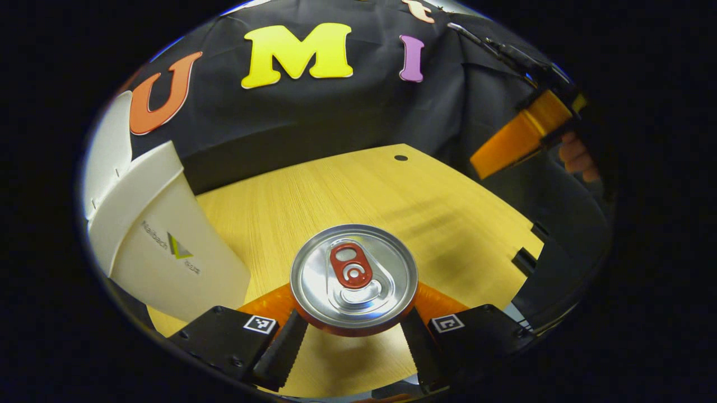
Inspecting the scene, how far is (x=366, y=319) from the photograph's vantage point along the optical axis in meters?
0.078

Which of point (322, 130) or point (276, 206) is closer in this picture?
point (276, 206)

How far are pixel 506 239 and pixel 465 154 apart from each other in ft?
2.028

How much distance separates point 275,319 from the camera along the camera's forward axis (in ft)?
0.234

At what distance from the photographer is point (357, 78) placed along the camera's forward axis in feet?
1.454

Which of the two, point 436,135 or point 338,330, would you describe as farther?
point 436,135

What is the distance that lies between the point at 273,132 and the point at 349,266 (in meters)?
0.524

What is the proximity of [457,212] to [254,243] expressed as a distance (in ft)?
1.657

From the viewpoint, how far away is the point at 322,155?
0.611 metres

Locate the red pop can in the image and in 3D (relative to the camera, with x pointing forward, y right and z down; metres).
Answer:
(353, 278), at (0.091, -0.002, 0.045)

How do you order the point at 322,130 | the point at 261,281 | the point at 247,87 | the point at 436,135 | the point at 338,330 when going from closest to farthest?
the point at 338,330 → the point at 261,281 → the point at 247,87 → the point at 322,130 → the point at 436,135

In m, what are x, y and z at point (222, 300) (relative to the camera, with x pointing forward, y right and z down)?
(0.165, -0.192, 0.152)

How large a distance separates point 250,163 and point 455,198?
25.42 inches

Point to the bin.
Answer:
(162, 252)

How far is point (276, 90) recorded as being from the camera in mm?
369

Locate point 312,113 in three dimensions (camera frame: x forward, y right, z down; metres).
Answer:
(0.472, -0.139, -0.326)

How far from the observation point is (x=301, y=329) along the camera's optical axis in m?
0.080

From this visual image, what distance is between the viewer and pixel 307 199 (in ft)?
1.531

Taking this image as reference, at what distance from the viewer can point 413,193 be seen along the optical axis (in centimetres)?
49.2
